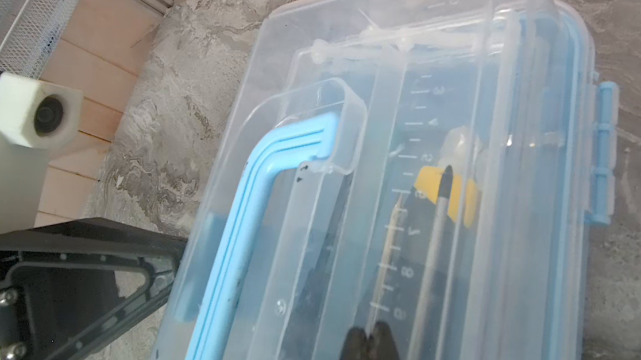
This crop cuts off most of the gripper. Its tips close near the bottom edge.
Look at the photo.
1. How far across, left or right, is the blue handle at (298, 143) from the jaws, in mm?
23 mm left
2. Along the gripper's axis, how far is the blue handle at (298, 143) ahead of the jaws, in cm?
approx. 7.3 cm
